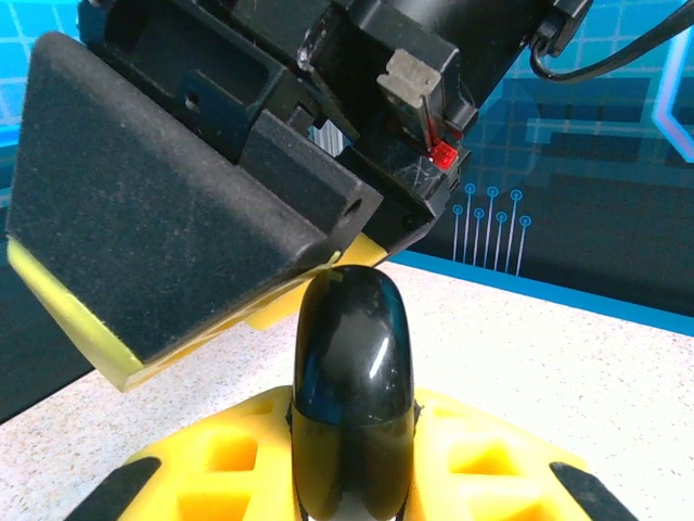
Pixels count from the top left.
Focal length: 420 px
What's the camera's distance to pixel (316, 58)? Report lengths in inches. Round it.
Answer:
Around 3 in.
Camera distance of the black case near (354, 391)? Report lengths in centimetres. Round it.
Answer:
Around 7 cm.
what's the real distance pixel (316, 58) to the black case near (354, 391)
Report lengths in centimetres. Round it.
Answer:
Around 5 cm.
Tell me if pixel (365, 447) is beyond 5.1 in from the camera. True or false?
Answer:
False.
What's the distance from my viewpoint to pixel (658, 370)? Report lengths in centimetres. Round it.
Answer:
Around 47 cm.
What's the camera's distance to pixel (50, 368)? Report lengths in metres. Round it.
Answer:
Around 0.49 m.
